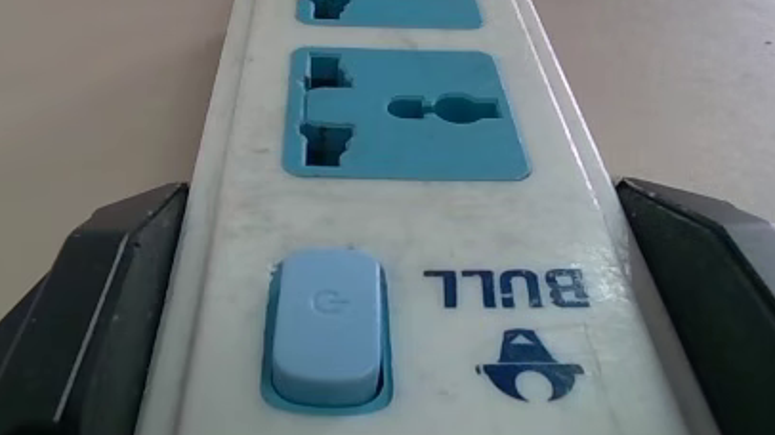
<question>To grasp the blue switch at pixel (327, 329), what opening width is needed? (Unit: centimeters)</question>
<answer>Approx. 1.2 centimeters.</answer>
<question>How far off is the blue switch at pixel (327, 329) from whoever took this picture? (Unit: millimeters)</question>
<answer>Approx. 74 millimeters.</answer>
